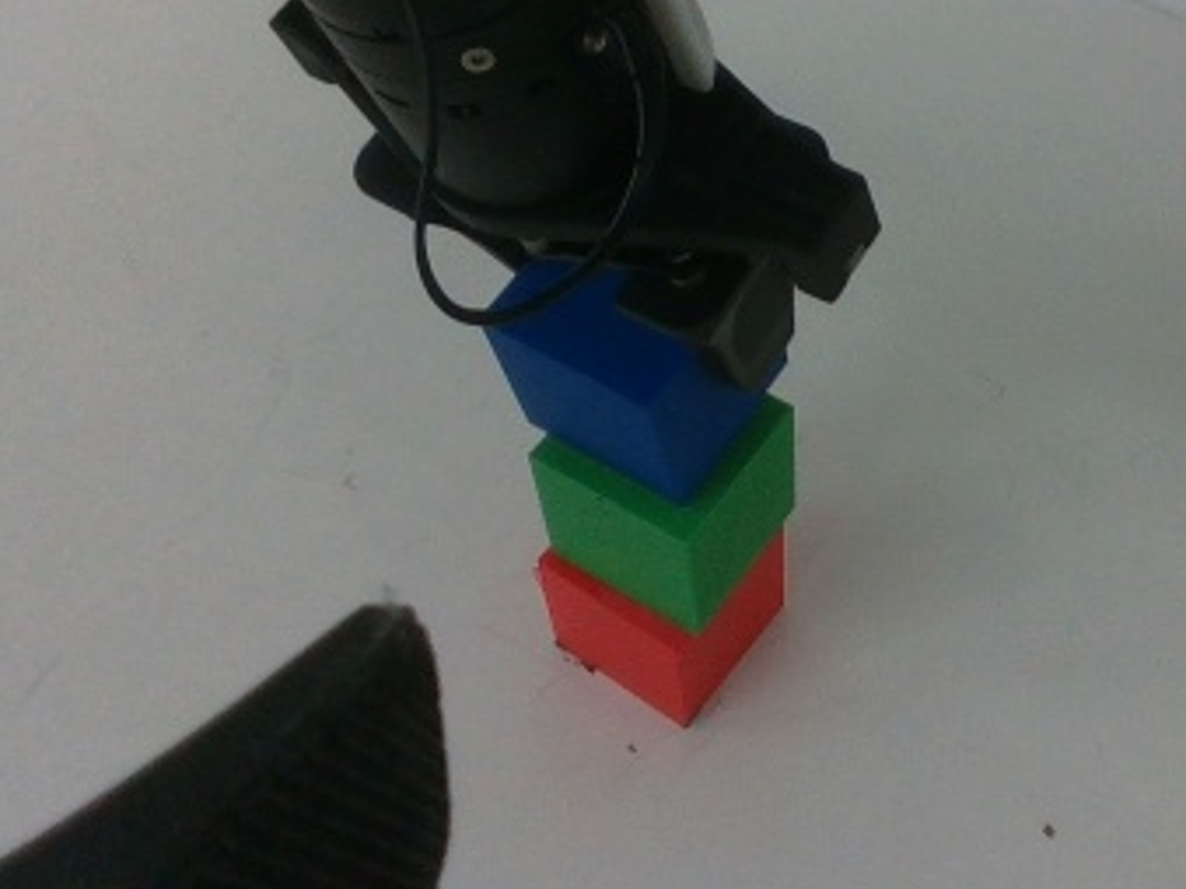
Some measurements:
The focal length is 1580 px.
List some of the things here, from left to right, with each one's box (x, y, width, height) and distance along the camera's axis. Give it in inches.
1. green cube: [532, 396, 262, 238]; 15.7 in
2. red cube: [539, 532, 245, 192]; 17.3 in

